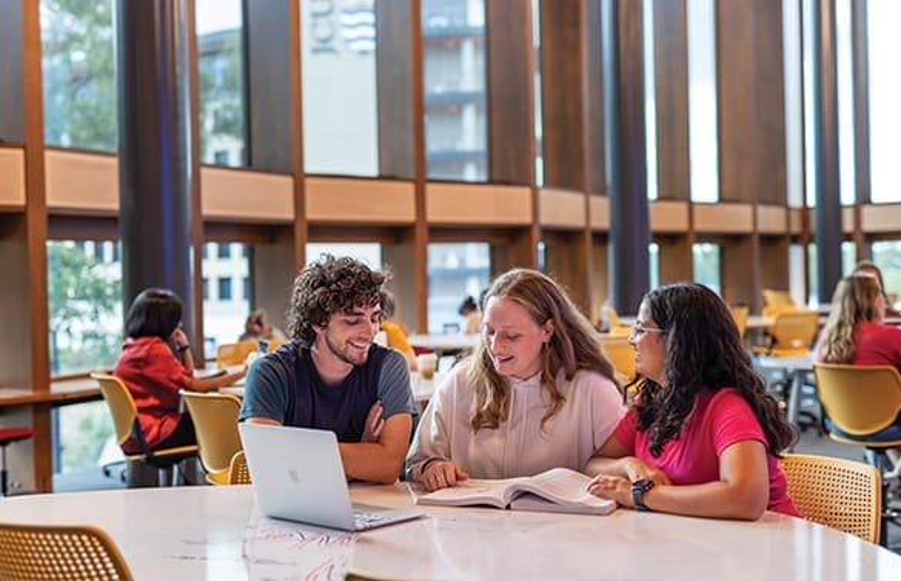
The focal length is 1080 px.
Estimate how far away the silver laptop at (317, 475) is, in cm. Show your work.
Edges: (252, 487), (419, 511)
Real size ≈ 32.7 cm
Size in pixels = √((419 − 252)² + (511 − 487)²) = 169 px
Distance = focal length × real size ÷ size in pixels = 1080 × 32.7 ÷ 169 = 209.0 cm
